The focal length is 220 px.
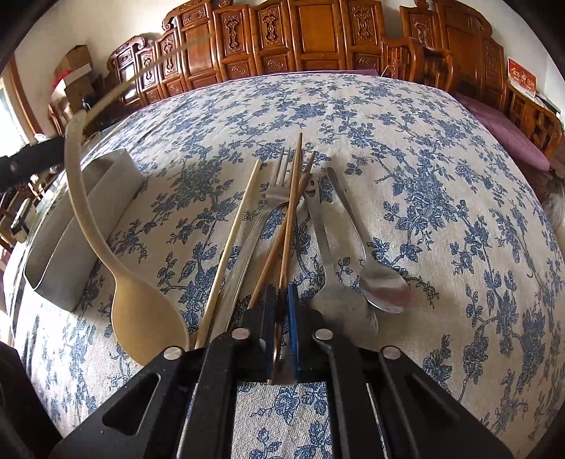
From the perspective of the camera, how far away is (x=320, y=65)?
2.773 feet

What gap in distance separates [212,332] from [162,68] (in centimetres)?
165.6

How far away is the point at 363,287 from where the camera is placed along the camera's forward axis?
122mm

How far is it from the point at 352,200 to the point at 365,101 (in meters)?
0.246

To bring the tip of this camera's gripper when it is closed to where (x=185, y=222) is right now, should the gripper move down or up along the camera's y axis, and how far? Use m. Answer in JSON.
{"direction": "up", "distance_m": 0.051}

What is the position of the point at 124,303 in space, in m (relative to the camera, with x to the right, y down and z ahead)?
(-0.084, 0.035, 0.090)

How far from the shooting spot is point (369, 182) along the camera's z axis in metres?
0.176

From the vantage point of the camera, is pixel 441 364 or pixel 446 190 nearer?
pixel 441 364

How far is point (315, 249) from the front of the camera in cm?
14.6

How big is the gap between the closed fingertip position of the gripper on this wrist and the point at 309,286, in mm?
18

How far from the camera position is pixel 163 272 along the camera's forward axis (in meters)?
0.154

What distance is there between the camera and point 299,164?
7.66 inches

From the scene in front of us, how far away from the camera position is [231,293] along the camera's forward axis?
0.447ft

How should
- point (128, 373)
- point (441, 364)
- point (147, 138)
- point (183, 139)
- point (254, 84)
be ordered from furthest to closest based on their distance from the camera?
point (254, 84) → point (147, 138) → point (183, 139) → point (128, 373) → point (441, 364)

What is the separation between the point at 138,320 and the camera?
9.2 centimetres

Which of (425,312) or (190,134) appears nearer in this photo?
(425,312)

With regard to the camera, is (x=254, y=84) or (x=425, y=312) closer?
(x=425, y=312)

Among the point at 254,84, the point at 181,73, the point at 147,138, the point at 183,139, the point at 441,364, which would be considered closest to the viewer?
the point at 441,364

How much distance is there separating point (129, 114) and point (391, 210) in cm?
191.9

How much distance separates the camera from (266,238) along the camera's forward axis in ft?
0.517

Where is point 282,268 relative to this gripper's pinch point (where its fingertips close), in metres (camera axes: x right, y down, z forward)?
(0.000, -0.017, 0.008)

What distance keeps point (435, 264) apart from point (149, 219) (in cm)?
25.7

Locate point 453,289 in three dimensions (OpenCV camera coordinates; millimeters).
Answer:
(116, 34, 110)

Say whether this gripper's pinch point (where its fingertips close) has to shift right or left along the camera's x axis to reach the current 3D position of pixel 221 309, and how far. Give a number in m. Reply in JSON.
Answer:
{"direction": "left", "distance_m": 0.039}

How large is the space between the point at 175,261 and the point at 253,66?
1.233 m

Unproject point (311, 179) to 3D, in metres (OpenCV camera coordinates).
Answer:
(0.027, -0.052, 0.188)

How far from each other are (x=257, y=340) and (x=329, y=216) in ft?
0.362
